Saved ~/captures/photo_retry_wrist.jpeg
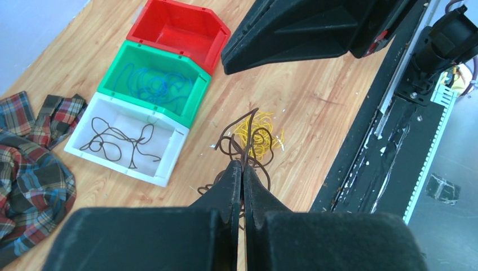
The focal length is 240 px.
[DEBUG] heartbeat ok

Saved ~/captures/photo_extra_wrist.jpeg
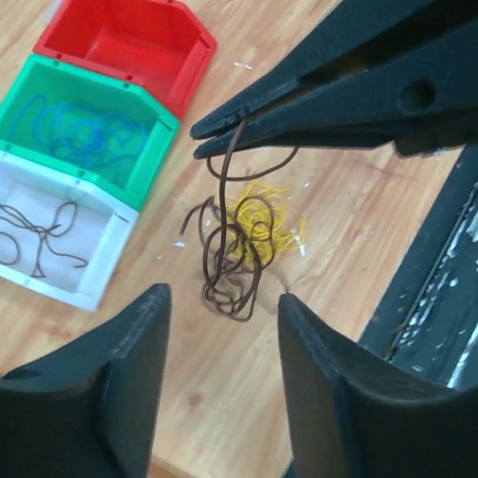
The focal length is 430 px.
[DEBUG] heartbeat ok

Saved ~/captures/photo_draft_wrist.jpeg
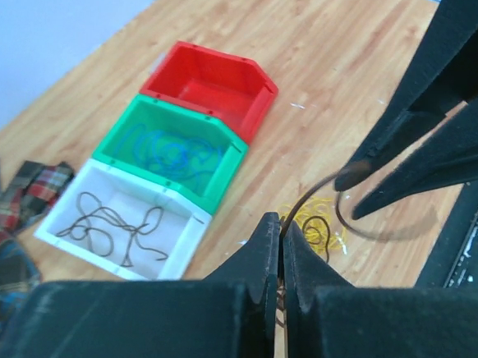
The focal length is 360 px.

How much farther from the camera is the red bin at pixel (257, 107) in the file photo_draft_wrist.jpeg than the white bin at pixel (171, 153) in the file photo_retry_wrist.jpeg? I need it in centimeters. 10.1 cm.
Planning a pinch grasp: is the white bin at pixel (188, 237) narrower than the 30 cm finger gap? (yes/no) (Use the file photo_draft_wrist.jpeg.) Yes.
